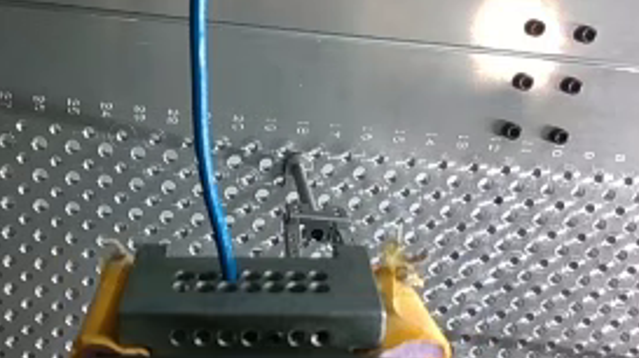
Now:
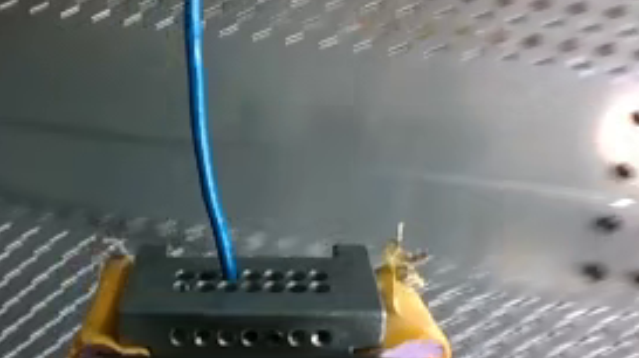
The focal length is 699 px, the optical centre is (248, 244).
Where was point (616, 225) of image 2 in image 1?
[530, 83]
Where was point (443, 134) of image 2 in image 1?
out of view
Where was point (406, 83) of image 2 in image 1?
out of view
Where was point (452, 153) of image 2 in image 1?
[373, 12]
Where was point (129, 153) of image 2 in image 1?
[24, 23]
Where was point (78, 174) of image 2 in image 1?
out of view
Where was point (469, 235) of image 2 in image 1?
[390, 99]
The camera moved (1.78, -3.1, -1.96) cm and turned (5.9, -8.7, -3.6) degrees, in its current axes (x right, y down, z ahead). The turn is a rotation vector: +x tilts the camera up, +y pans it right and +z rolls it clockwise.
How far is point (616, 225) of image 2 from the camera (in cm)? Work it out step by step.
Match in image 1: (530, 83)
Lens distortion: small
With the camera's turn undone = (530, 83) rotated by (-5.9, 8.7, 3.6) degrees = (664, 170)
Parallax in y = 170 - 225 = -55 px
Pixels from centre = 170 - 244 = -74 px
Depth = (focal length × move down - pixels from centre × move ahead) / parallax = (699 × (-3.1) - (-74) × (-1.96)) / (-55) = (-2166.9 - 145.04) / (-55) = -2311.94 / (-55) = 42.0 cm
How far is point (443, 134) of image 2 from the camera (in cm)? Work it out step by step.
Match in image 1: out of view, so can't triangulate
Depth ≈ 41.9 cm
